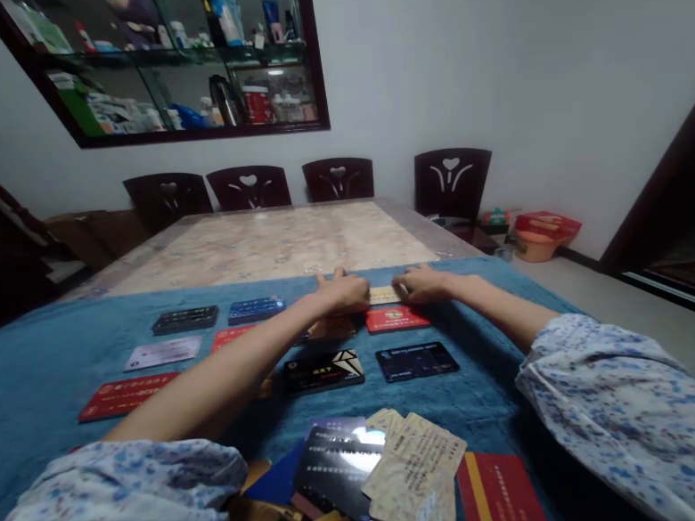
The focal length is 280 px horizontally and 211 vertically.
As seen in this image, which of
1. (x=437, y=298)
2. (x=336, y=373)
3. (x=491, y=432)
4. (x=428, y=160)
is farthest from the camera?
(x=428, y=160)

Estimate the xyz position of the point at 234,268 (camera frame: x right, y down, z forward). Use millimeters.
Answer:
(-266, 30, 665)

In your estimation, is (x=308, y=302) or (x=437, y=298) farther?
(x=437, y=298)

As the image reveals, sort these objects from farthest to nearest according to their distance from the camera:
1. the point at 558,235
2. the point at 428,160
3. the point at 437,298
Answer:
the point at 558,235 → the point at 428,160 → the point at 437,298

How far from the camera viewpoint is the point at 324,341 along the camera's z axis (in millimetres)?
360

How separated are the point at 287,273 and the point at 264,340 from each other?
0.378 m

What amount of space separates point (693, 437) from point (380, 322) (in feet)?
0.949

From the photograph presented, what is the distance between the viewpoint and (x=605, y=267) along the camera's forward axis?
1.757 metres

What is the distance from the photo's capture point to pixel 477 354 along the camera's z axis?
0.323 meters

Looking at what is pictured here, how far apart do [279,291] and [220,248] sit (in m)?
0.404

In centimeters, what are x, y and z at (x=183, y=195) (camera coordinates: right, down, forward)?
(-94.0, -48.9, 168.3)

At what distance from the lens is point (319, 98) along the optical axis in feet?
5.183

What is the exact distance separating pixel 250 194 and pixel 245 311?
1460 millimetres

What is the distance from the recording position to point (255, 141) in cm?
164.0

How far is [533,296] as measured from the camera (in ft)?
1.431

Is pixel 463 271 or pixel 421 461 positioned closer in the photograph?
pixel 421 461

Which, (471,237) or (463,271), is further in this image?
(471,237)

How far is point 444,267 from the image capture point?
0.555m

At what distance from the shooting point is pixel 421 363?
12.22 inches

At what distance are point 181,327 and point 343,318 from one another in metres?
0.249

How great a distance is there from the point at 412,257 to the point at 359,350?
0.355 m

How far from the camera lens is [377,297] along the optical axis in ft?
1.508

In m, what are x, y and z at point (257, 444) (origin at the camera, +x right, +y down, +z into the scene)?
(-0.082, 0.222, 0.235)
